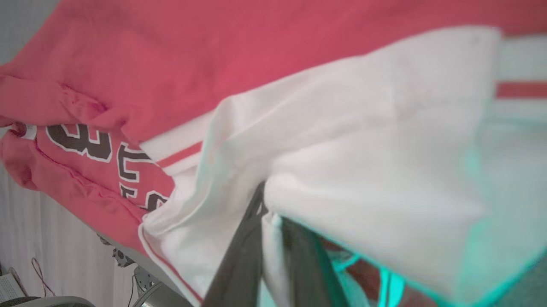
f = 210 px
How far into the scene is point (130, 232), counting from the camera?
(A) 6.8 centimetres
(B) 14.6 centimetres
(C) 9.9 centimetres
B
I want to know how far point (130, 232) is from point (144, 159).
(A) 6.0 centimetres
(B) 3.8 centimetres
A
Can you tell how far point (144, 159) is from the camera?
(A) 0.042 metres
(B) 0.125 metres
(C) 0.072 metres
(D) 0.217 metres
B
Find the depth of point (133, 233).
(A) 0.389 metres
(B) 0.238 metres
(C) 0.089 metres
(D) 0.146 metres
D
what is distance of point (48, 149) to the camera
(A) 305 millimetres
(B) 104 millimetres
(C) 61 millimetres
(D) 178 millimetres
D
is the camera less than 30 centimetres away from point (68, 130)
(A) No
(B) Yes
B
